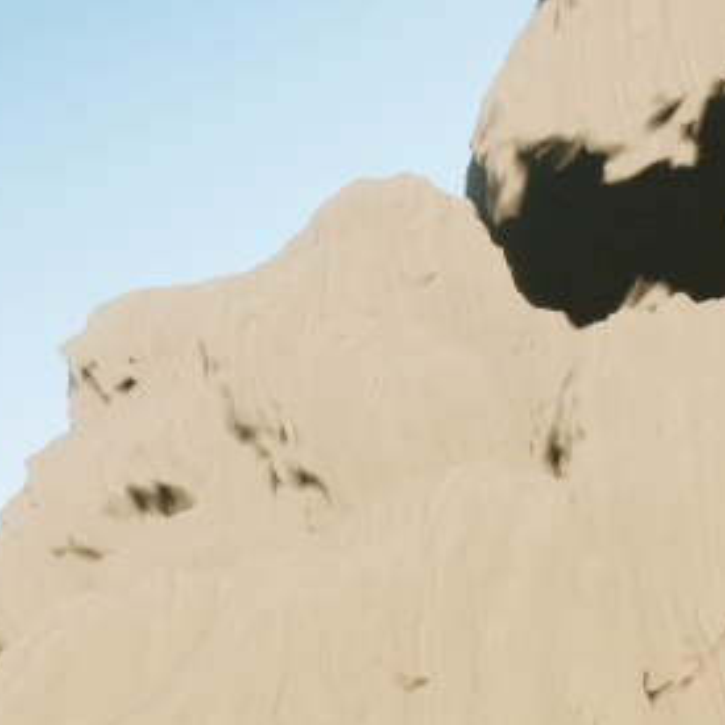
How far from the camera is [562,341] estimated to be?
52.2 meters

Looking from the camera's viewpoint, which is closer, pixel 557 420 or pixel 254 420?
pixel 557 420

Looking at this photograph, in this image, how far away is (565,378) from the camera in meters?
43.1

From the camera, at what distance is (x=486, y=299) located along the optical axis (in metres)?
51.6

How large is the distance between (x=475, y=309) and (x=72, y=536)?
2585 centimetres

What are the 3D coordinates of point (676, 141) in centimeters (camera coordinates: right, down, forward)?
(1705, -1159, 4672)

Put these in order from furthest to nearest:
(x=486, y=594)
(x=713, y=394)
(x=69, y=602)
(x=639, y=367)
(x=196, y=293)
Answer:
(x=196, y=293) > (x=639, y=367) > (x=713, y=394) > (x=69, y=602) > (x=486, y=594)

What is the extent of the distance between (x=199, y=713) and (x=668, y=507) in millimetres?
17779

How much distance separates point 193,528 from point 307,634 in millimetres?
15954

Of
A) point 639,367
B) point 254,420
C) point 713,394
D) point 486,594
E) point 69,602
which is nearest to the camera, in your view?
point 486,594

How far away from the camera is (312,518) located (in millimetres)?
39990

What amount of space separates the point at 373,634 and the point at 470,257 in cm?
3040

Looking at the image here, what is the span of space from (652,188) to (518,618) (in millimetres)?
30487

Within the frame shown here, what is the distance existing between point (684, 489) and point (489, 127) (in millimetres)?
32209

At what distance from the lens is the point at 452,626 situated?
26465 mm

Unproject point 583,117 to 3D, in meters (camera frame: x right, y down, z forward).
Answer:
(12.59, -13.25, 49.36)

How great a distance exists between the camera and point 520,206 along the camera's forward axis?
175 feet

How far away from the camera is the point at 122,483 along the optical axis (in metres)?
44.6

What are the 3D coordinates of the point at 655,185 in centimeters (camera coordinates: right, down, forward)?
(1653, -958, 4825)

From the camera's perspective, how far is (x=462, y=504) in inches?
1223

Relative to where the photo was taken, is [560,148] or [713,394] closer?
[713,394]

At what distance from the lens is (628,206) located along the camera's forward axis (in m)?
49.6

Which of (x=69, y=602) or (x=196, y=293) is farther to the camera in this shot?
(x=196, y=293)
